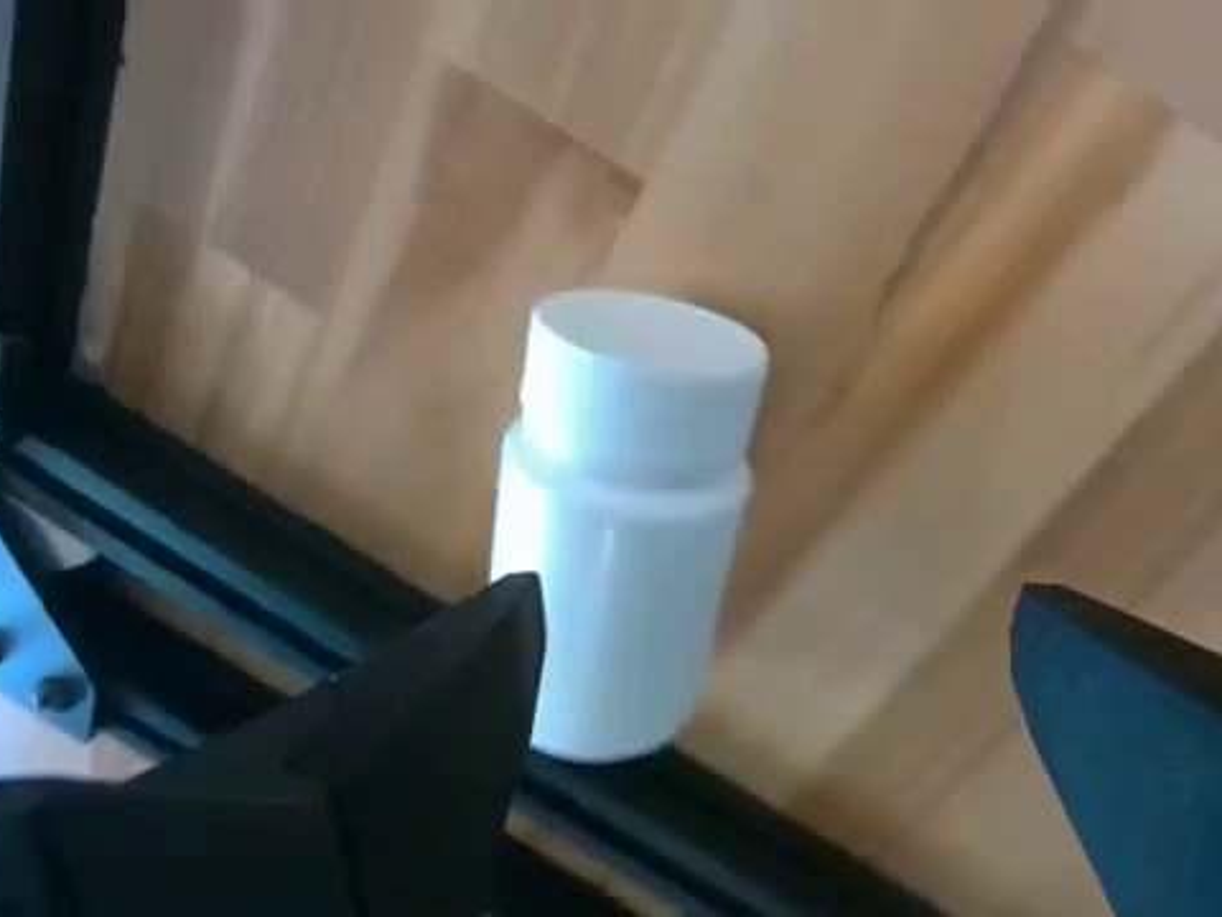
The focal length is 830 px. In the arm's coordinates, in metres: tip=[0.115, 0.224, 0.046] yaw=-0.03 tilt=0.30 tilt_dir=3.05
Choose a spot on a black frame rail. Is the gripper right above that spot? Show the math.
Black frame rail: pixel (184, 551)
Going straight down, the gripper lands at: (831, 492)
Error right in the image ≈ -0.128 m
Error up in the image ≈ -0.016 m
Image right, in the arm's axes = (cos(yaw), sin(yaw)) = (cos(-0.03), sin(-0.03)) = (1.000, -0.030)
Image up, in the arm's axes = (-sin(yaw), cos(yaw)) = (0.030, 1.000)
Move = error right × image right + error up × image up = -0.128 × (1.000, -0.030) + (-0.016) × (0.030, 1.000) = (-0.128, -0.012) m
New position = tip + move = (0.115, 0.224) + (-0.128, -0.012) = (-0.013, 0.212) m
Length of the move = √((-0.128)² + (-0.012)²) = 0.129 m
Lined up (within 0.02 m)? 0.129 ≥ 0.02, so no
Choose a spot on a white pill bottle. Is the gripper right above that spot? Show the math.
White pill bottle: pixel (622, 520)
Going straight down, the gripper lands at: (831, 492)
Error right in the image ≈ -0.024 m
Error up in the image ≈ 0.008 m (as if seen from straight overhead; perspective puts the point's pixel below the landing spot)
Image right, in the arm's axes = (cos(yaw), sin(yaw)) = (cos(-0.03), sin(-0.03)) = (1.000, -0.030)
Image up, in the arm's axes = (-sin(yaw), cos(yaw)) = (0.030, 1.000)
Move = error right × image right + error up × image up = -0.024 × (1.000, -0.030) + 0.008 × (0.030, 1.000) = (-0.024, 0.009) m
New position = tip + move = (0.115, 0.224) + (-0.024, 0.009) = (0.091, 0.233) m
Length of the move = √((-0.024)² + 0.009²) = 0.026 m
Lined up (within 0.02 m)? 0.026 ≥ 0.02, so no
